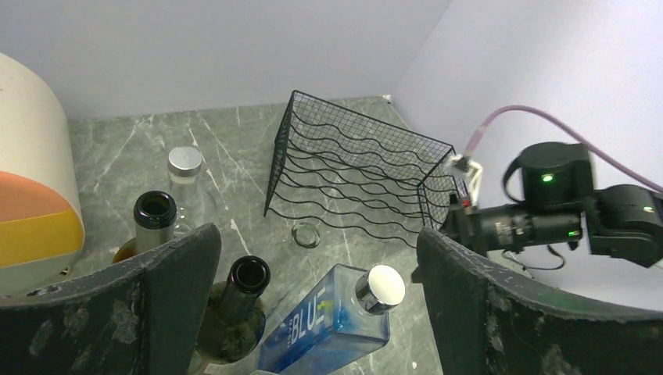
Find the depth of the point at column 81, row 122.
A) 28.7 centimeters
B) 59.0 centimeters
B
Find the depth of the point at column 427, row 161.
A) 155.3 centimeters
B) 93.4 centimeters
B
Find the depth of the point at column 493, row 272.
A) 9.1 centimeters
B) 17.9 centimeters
A
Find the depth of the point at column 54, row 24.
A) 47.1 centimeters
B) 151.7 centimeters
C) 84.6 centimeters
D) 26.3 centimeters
A
